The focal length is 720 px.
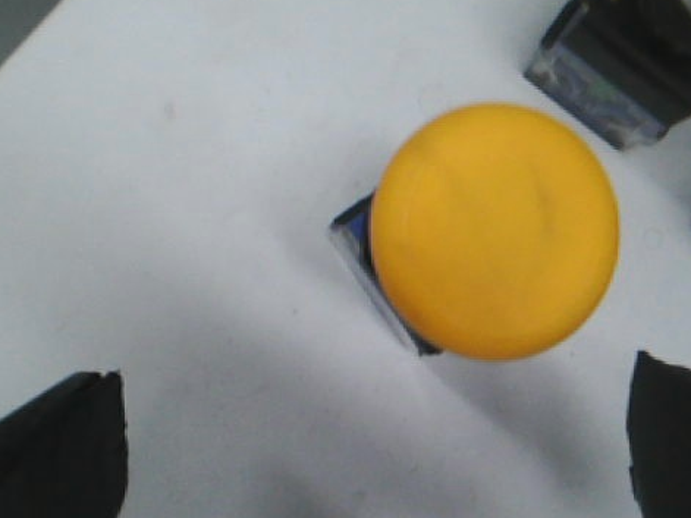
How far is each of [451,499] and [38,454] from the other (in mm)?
119

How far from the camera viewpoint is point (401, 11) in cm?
18.4

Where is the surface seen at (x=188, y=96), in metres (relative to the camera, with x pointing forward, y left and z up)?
(0.178, 0.038, 0.040)

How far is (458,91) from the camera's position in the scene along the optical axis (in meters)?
0.184

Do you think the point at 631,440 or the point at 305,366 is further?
the point at 305,366

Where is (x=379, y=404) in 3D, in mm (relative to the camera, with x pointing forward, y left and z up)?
(177, -8, -36)

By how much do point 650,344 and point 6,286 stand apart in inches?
6.25

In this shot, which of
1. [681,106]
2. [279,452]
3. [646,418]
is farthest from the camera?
[279,452]

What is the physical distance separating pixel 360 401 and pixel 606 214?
0.290 feet

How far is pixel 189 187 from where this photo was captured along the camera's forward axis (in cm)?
17.6

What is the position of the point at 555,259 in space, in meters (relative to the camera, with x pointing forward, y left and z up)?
(0.106, -0.031, 0.000)

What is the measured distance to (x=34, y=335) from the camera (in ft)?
0.561

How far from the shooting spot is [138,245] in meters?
0.174

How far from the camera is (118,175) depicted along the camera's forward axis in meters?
0.175

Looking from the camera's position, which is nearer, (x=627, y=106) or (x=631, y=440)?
(x=631, y=440)

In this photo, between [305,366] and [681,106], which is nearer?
[681,106]

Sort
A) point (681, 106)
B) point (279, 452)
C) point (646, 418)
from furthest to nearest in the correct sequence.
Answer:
point (279, 452) → point (681, 106) → point (646, 418)

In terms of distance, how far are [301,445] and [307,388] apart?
0.014m

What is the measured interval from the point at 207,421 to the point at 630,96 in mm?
124

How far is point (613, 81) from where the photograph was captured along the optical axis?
16.0 cm

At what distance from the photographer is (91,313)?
0.172m

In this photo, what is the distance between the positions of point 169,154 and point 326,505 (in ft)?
0.304

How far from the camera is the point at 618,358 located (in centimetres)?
18.3
